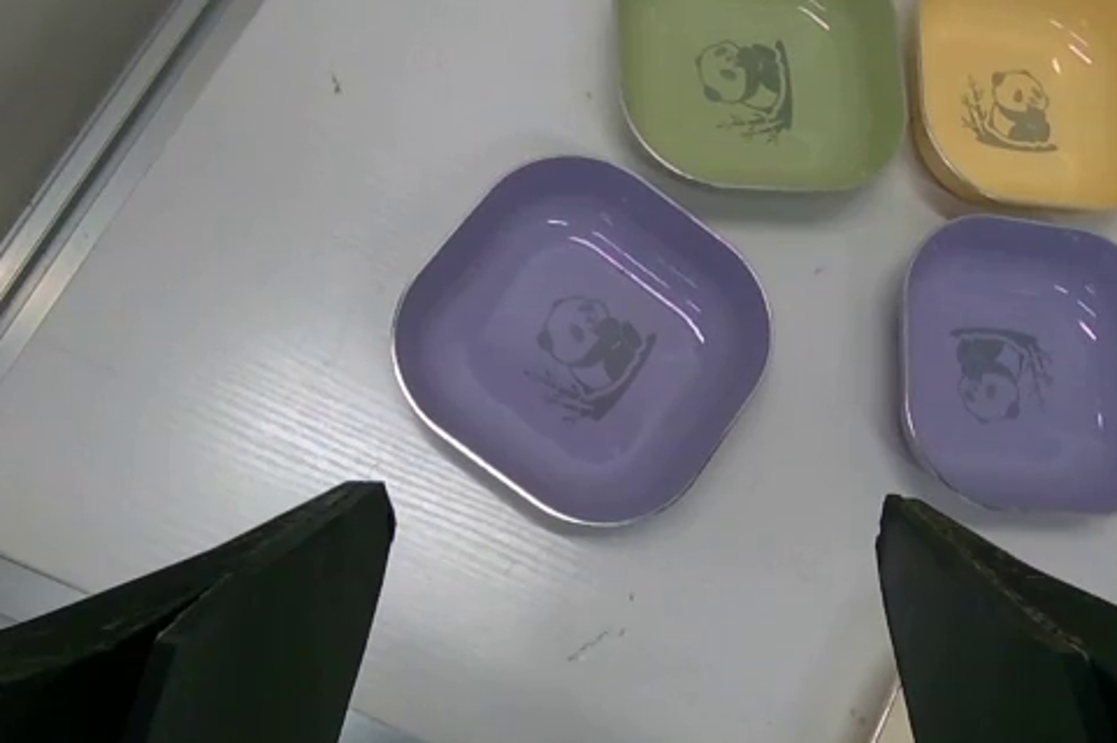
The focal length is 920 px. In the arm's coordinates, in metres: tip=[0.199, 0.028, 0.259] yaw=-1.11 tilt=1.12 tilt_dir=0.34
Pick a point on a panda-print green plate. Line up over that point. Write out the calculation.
Panda-print green plate: at (760, 54)
Where the gripper would land: (512, 578)
Offset right in the picture ~ 0.112 m
Offset up in the picture ~ 0.265 m
Picture right, in the arm's axes = (cos(yaw), sin(yaw)) = (cos(-1.11), sin(-1.11)) = (0.445, -0.896)
Picture up, in the arm's axes = (-sin(yaw), cos(yaw)) = (0.896, 0.445)
Move = offset right * picture right + offset up * picture up = 0.112 * (0.445, -0.896) + 0.265 * (0.896, 0.445) = (0.287, 0.018) m
Goal = tip + move = (0.199, 0.028) + (0.287, 0.018) = (0.486, 0.046) m
Length of the move = sqrt(0.287**2 + 0.018**2) = 0.288 m
Already lined up (within 0.02 m)? 0.288 >= 0.02, so no
